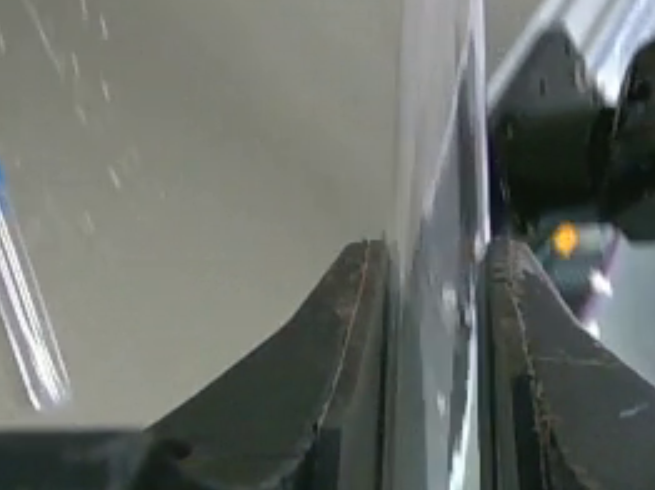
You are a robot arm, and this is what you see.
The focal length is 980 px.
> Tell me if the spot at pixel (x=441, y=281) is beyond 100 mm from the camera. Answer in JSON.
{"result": true}
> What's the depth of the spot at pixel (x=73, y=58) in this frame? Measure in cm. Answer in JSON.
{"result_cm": 35}
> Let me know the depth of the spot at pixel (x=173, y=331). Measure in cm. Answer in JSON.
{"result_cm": 38}
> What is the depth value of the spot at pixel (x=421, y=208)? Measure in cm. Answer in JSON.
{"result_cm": 14}
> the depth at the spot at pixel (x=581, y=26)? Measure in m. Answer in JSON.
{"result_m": 0.59}
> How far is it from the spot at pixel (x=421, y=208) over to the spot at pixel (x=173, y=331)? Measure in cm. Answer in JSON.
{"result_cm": 25}
